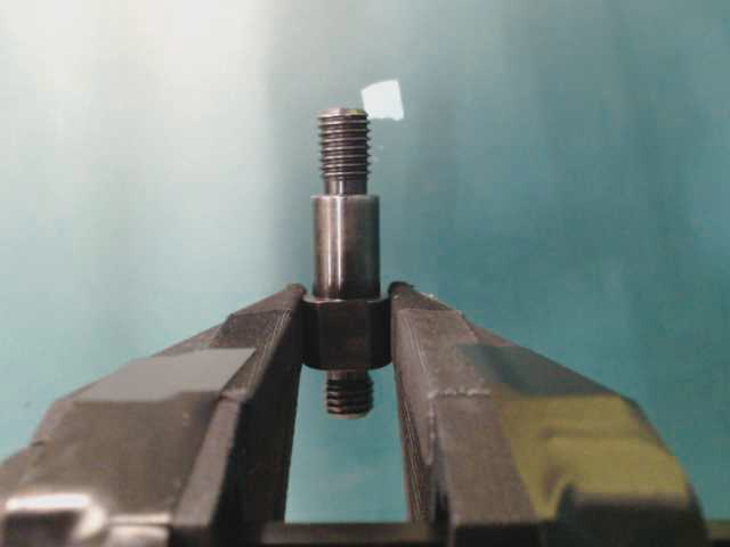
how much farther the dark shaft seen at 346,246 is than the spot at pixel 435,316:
0.029 metres
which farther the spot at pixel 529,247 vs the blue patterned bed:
no blue patterned bed in this image
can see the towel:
no
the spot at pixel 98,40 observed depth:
0.236 metres
